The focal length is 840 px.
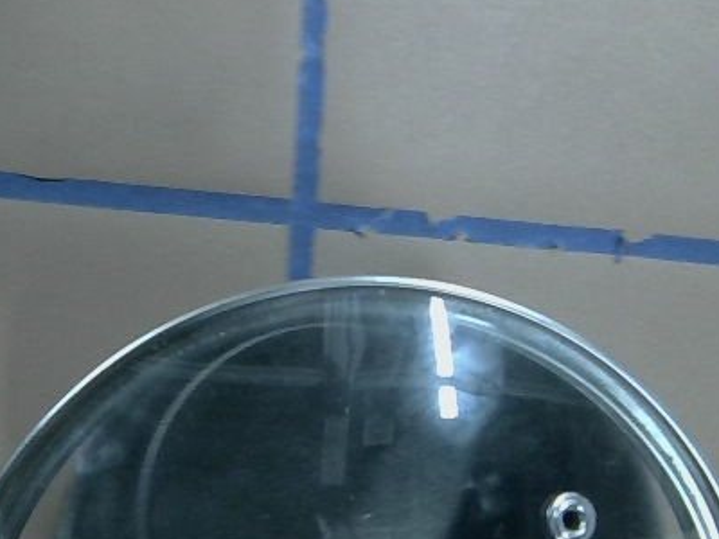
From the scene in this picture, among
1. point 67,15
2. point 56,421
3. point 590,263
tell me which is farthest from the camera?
point 590,263

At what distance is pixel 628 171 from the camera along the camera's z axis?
340 millimetres

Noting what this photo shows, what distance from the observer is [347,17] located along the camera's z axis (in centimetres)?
32.8

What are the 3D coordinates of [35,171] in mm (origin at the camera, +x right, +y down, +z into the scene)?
(-120, -36, 309)

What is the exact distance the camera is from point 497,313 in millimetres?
237

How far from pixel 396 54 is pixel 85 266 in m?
0.143

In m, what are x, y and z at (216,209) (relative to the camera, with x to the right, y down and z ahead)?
(-0.054, -0.023, 0.317)

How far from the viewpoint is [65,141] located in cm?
31.1

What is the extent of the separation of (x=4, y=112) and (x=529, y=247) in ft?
0.671

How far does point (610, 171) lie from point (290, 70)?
0.132 meters

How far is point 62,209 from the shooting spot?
0.309 metres

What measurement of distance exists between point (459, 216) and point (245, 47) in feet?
0.340

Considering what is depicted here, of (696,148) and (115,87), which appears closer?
(115,87)

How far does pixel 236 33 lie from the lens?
322 millimetres

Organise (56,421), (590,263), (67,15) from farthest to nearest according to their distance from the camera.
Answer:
1. (590,263)
2. (67,15)
3. (56,421)

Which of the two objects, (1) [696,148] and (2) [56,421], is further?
(1) [696,148]

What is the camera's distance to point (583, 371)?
235mm

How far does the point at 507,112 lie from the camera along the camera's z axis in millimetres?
335

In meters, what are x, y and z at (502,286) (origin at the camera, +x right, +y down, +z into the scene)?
(0.056, 0.007, 0.330)

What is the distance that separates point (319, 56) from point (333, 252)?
0.075 m

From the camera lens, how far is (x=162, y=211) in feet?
1.031

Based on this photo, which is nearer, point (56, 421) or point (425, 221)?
point (56, 421)

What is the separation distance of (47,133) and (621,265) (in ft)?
0.742
